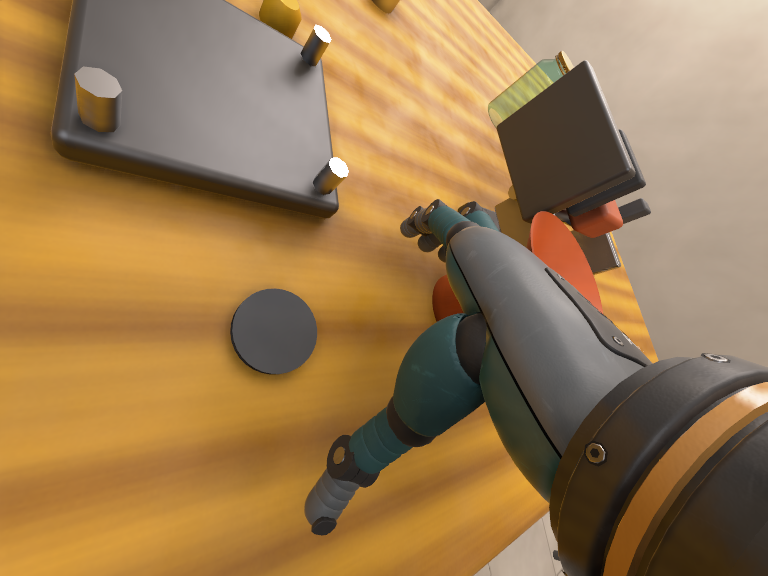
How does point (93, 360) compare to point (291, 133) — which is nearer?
point (93, 360)

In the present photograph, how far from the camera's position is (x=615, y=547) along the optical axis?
0.169 feet

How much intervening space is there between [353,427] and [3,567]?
138 mm

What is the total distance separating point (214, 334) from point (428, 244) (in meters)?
0.143

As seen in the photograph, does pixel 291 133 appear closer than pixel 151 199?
No

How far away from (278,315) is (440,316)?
5.44 inches

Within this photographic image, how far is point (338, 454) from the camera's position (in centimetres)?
13.4

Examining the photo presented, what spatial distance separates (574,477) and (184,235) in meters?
0.186

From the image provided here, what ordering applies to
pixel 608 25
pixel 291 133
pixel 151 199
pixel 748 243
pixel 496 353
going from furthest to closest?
pixel 608 25 > pixel 748 243 > pixel 291 133 > pixel 151 199 > pixel 496 353

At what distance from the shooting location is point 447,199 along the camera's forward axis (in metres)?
0.342

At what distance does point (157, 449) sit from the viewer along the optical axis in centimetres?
13.5

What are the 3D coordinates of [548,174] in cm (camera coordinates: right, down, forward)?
(12.5, -8.6, 24.5)

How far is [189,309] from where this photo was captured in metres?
0.159

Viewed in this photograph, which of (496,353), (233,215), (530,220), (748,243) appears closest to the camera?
(496,353)

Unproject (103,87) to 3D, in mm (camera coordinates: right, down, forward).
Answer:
(-111, -79, 127)

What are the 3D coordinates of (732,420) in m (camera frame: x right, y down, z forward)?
(0.053, 0.020, 0.049)

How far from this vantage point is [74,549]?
114 millimetres

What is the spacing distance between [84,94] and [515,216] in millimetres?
308

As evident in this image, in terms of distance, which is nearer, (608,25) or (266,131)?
(266,131)

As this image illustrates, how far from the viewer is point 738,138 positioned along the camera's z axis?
128.4 centimetres

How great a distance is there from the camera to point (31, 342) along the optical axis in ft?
0.400

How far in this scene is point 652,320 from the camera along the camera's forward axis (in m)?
1.453

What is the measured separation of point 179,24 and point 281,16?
8.8 centimetres
